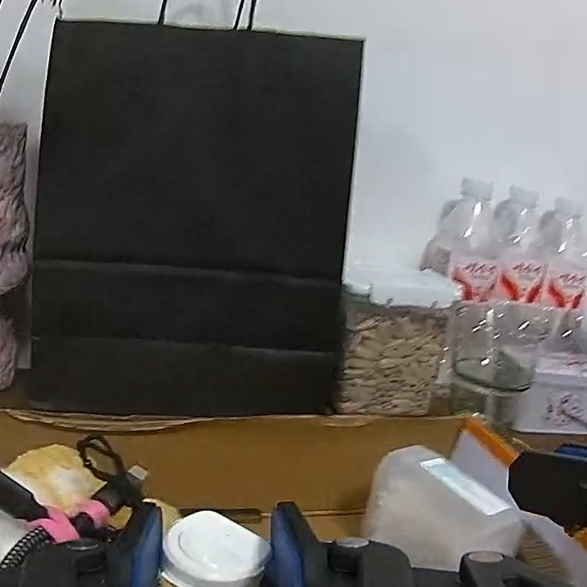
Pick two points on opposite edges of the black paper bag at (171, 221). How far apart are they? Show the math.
Real size ≈ 25.3 cm
Edges: (35, 212), (346, 233)
Size in the image = √((346 - 35)² + (233 - 212)²) = 312 px
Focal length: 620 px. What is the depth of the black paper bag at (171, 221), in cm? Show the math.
Depth = focal length × real size / size in the image = 620 × 25.3 / 312 = 50.3 cm
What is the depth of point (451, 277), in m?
0.571
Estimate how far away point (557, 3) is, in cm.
52.5
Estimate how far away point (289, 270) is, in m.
0.495
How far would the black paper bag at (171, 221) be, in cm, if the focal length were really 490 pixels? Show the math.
Depth = focal length × real size / size in the image = 490 × 25.3 / 312 = 39.7 cm
